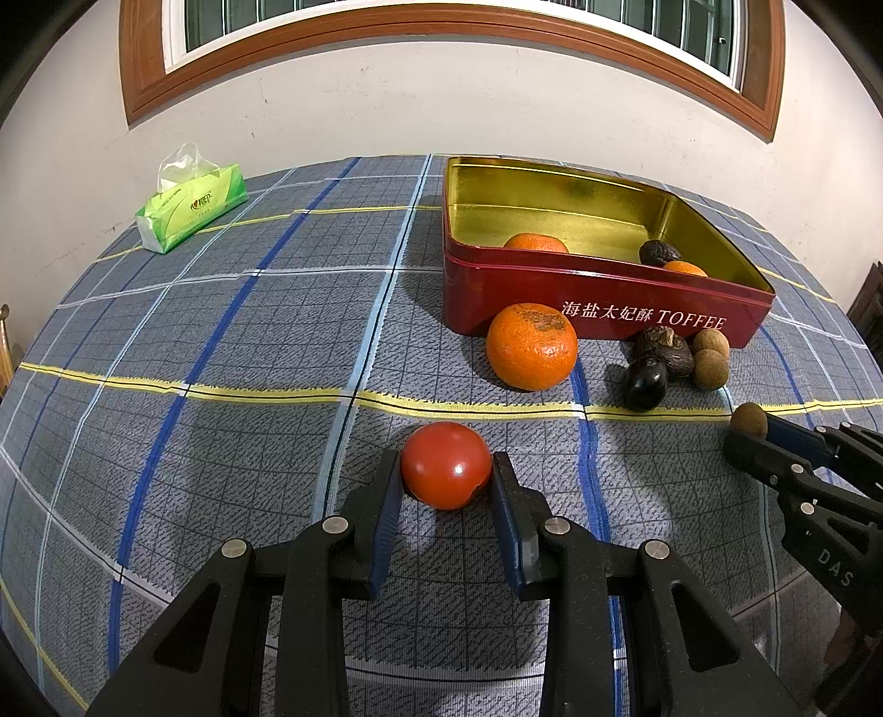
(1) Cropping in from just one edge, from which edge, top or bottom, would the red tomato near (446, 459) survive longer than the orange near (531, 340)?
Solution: top
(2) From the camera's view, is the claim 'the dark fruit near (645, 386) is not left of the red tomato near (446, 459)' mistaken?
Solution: no
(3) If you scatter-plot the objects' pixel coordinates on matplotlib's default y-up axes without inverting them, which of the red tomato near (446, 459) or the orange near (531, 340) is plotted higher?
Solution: the red tomato
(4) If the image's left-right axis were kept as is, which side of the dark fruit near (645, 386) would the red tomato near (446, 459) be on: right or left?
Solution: left
